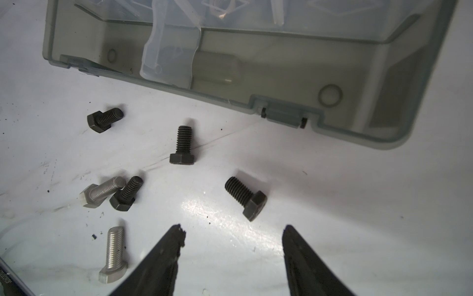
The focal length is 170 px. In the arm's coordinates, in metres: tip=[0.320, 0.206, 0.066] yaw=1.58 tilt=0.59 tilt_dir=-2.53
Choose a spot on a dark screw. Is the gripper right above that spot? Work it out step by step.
Dark screw: at (253, 201)
Where the gripper would land: (244, 211)
Error right in the image ≈ 0.007 m
Error up in the image ≈ 0.008 m
Image right, in the arm's axes = (cos(yaw), sin(yaw)) = (cos(1.58), sin(1.58)) = (-0.009, 1.000)
Image up, in the arm's axes = (-sin(yaw), cos(yaw)) = (-1.000, -0.009)
Move = error right × image right + error up × image up = 0.007 × (-0.009, 1.000) + 0.008 × (-1.000, -0.009) = (-0.008, 0.007) m
Target = tip + move = (0.320, 0.206) + (-0.008, 0.007) = (0.312, 0.213) m
Distance to move = √((-0.008)² + 0.007²) = 0.011 m
Lined up (within 0.02 m)? 0.011 < 0.02, so yes
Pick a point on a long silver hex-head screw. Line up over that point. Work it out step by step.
Long silver hex-head screw: at (114, 270)
Where the gripper would land: (244, 211)
Error right in the image ≈ -0.152 m
Error up in the image ≈ -0.086 m
Image right, in the arm's axes = (cos(yaw), sin(yaw)) = (cos(1.58), sin(1.58)) = (-0.009, 1.000)
Image up, in the arm's axes = (-sin(yaw), cos(yaw)) = (-1.000, -0.009)
Move = error right × image right + error up × image up = -0.152 × (-0.009, 1.000) + (-0.086) × (-1.000, -0.009) = (0.087, -0.151) m
Target = tip + move = (0.320, 0.206) + (0.087, -0.151) = (0.407, 0.055) m
Distance to move = √(0.087² + (-0.151)²) = 0.174 m
Lined up before the move (within 0.02 m)? 0.174 ≥ 0.02, so no
